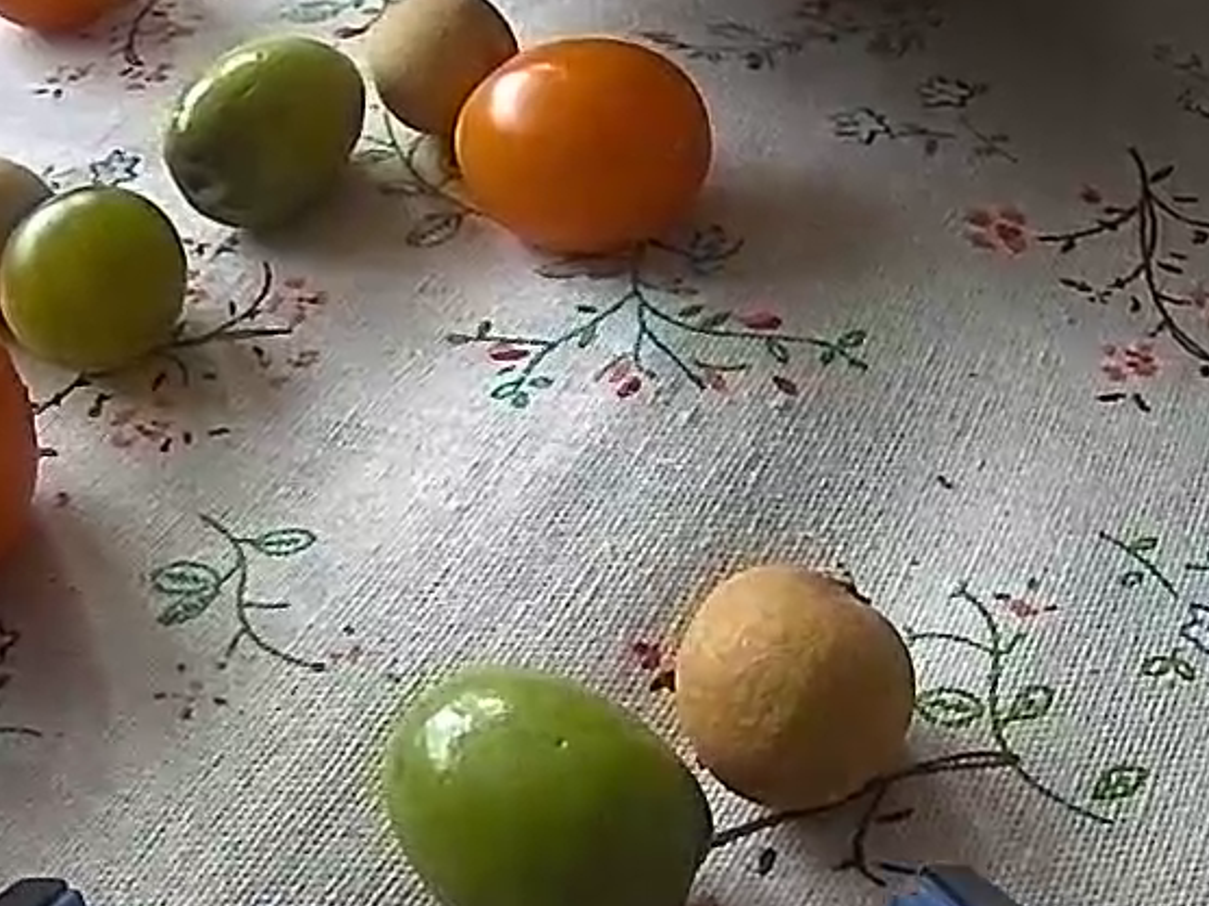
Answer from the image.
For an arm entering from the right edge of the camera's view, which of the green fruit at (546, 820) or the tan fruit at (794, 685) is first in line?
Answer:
The tan fruit.
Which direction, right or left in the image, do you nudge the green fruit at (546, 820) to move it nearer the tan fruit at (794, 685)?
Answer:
Right.
